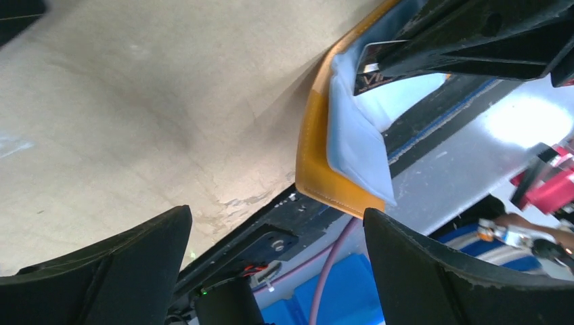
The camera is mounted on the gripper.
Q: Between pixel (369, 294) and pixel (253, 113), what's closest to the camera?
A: pixel (253, 113)
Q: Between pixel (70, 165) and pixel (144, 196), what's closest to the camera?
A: pixel (70, 165)
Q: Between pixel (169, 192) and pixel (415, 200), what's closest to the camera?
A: pixel (169, 192)
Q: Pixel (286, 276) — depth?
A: 42.2 centimeters
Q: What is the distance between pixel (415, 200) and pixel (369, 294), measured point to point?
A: 16.8 centimeters
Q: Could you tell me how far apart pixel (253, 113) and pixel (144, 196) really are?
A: 8.9 centimeters
